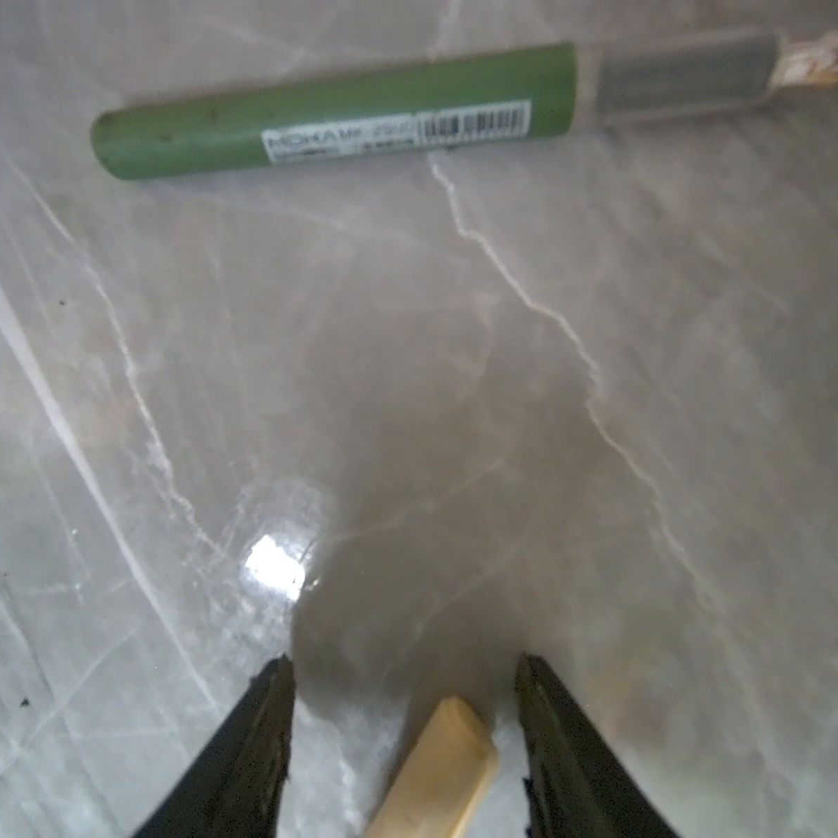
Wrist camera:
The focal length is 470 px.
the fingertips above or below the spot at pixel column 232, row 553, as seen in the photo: below
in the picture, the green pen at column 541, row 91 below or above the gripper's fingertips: above
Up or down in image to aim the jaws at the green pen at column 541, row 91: up
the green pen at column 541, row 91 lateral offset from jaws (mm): right: 21
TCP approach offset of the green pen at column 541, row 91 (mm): 24
